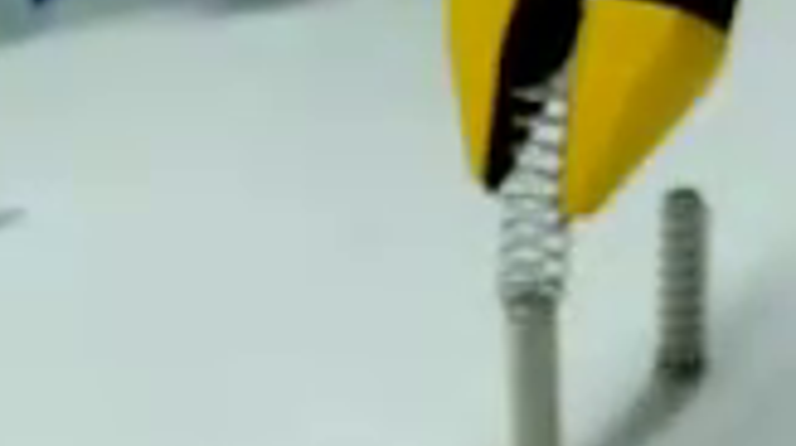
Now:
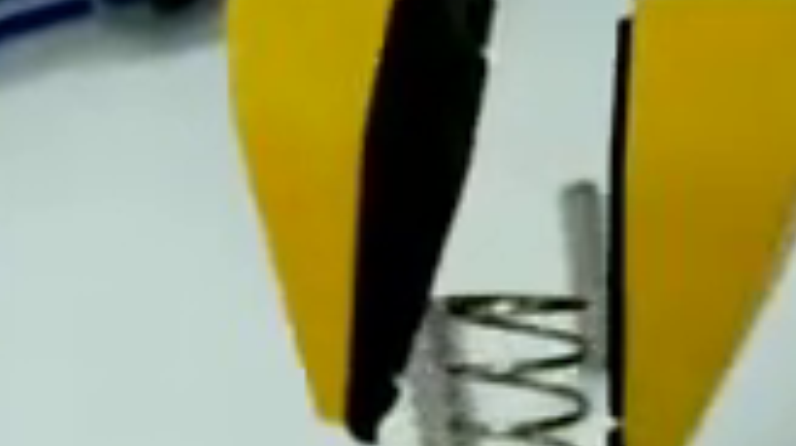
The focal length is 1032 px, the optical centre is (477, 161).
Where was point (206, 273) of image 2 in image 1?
[284, 236]
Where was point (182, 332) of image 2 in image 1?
[258, 291]
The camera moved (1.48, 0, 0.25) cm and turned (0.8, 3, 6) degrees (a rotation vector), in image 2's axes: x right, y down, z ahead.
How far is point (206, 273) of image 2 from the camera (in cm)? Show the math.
Same point in image 1: (284, 236)
Lens distortion: too large to triangulate
Depth: about 43.3 cm
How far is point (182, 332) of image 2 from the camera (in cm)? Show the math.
Same point in image 1: (258, 291)
Lens distortion: too large to triangulate
Depth: about 37.7 cm
